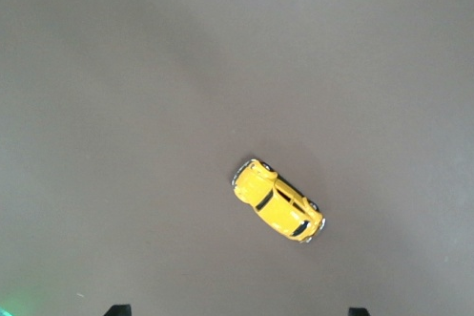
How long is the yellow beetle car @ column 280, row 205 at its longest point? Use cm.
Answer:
Approximately 11.3 centimeters.
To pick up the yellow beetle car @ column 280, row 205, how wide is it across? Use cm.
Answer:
Around 5.0 centimeters, I'd say.
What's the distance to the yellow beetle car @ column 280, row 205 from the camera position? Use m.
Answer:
Its depth is about 0.388 meters.
